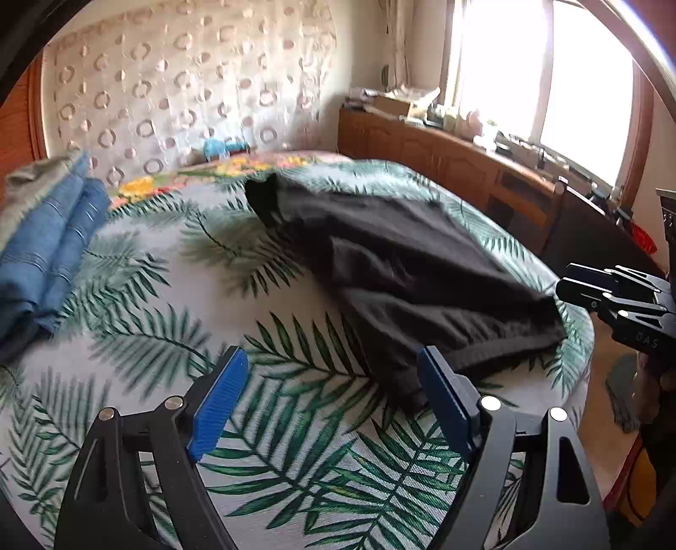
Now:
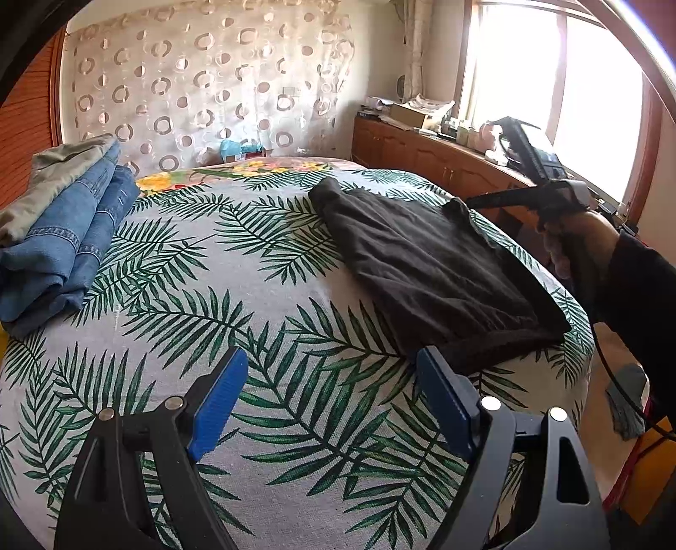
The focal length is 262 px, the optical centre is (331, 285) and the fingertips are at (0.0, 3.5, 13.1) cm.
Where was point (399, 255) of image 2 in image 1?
[372, 258]
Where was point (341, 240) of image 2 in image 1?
[309, 244]
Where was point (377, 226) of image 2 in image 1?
[348, 227]
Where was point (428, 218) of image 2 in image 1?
[407, 212]
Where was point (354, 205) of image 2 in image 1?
[323, 203]
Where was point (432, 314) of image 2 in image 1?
[404, 327]
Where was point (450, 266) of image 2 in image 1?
[429, 268]
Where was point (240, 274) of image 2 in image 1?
[201, 289]
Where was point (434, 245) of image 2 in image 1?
[412, 244]
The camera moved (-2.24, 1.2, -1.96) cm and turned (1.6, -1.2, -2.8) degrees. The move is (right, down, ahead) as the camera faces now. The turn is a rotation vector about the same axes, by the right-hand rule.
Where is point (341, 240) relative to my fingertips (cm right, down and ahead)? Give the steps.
In image 1: (309, 244)
Lens distortion: small
Without the rotation = (309, 244) rotated by (-1.6, 1.2, 2.8) degrees = (316, 251)
Parallax in x = 316 - 341 = -25 px
Pixels from centre = 316 - 331 = -15 px
Depth = (focal length * move right - pixels from centre * move ahead) / parallax = (262 * (-2.24) - (-15) * (-1.96)) / (-25) = (-586.88 - 29.4) / (-25) = -616.28 / (-25) = 24.7 cm
Right of the camera = (x - centre x) * depth / focal length = (341 - 331) * 24.7 / 262 = 0.9 cm
Down from the camera = (y - centre y) * depth / focal length = (240 - 285) * 24.7 / 262 = -4.2 cm
From the fingertips = (right, down, depth) - fingertips = (0.9, -4.2, 24.7) - (0.0, 3.5, 13.1) = (0.9, -7.7, 11.6) cm
Would closing now pinch that exact spot? no
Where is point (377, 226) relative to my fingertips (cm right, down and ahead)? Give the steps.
In image 1: (348, 227)
Lens distortion: small
Without the rotation = (348, 227) rotated by (-1.6, 1.2, 2.8) degrees = (356, 236)
Parallax in x = 356 - 377 = -21 px
Pixels from centre = 356 - 331 = 25 px
Depth = (focal length * move right - pixels from centre * move ahead) / parallax = (262 * (-2.24) - 25 * (-1.96)) / (-21) = (-586.88 - (-49)) / (-21) = -537.88 / (-21) = 25.6 cm
Right of the camera = (x - centre x) * depth / focal length = (377 - 331) * 25.6 / 262 = 4.5 cm
Down from the camera = (y - centre y) * depth / focal length = (226 - 285) * 25.6 / 262 = -5.8 cm
From the fingertips = (right, down, depth) - fingertips = (4.5, -5.8, 25.6) - (0.0, 3.5, 13.1) = (4.5, -9.3, 12.5) cm
Would closing now pinch that exact spot? no
